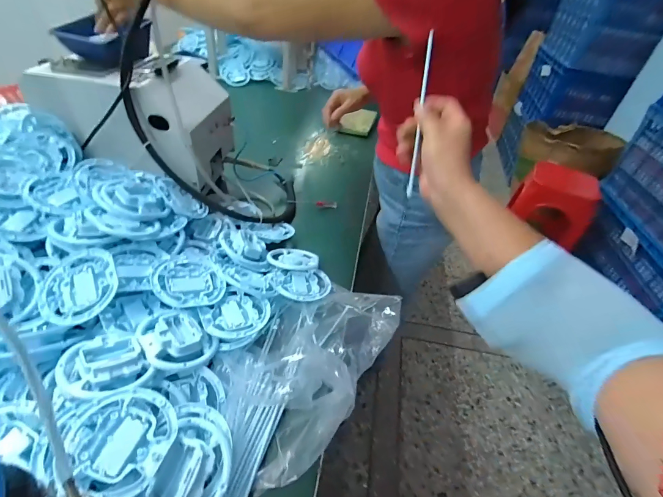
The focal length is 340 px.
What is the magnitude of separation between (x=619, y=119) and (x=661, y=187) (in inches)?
33.16

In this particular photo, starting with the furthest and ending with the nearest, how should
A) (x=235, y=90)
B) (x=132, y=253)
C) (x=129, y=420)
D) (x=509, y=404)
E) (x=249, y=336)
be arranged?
(x=235, y=90), (x=509, y=404), (x=132, y=253), (x=249, y=336), (x=129, y=420)

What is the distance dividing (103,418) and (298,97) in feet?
4.612

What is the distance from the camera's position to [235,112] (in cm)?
156.5

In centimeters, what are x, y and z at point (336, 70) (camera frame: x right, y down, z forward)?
(2.3, -78.1, 150.1)

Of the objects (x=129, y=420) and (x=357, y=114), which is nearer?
(x=129, y=420)

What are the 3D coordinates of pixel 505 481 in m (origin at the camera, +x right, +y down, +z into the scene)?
(0.588, 0.786, 1.157)

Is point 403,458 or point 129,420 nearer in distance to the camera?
point 129,420

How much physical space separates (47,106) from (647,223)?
2335 millimetres

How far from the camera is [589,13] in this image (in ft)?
6.613

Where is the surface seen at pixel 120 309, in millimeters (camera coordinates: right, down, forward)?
(-301, 87, 489)

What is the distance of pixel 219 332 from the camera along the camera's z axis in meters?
0.476

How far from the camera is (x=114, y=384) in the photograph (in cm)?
40.0

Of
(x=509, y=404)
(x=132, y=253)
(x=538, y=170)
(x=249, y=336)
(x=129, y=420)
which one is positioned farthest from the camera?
(x=538, y=170)

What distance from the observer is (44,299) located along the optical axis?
17.97 inches

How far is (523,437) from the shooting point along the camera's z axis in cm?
127.3

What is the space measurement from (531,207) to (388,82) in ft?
5.339

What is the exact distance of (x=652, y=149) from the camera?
5.342 feet

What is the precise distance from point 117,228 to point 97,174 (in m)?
0.141

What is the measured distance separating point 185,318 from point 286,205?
0.426 metres

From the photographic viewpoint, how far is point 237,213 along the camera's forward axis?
0.720 m

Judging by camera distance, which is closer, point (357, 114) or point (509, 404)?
point (357, 114)

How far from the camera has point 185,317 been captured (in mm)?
481
